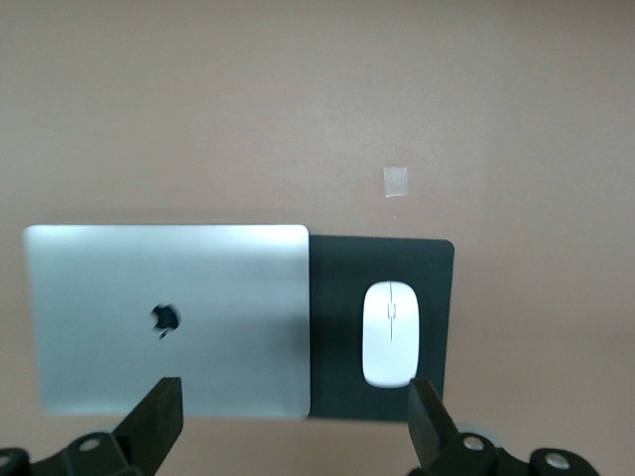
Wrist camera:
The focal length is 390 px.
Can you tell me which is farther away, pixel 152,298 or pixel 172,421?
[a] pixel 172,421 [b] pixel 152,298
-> b
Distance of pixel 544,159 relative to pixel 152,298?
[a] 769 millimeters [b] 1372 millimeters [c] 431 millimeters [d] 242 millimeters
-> c
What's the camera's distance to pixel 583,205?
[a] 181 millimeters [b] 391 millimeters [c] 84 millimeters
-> b
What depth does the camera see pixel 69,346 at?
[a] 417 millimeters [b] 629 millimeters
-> a
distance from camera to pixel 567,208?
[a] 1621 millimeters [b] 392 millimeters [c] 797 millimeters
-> b
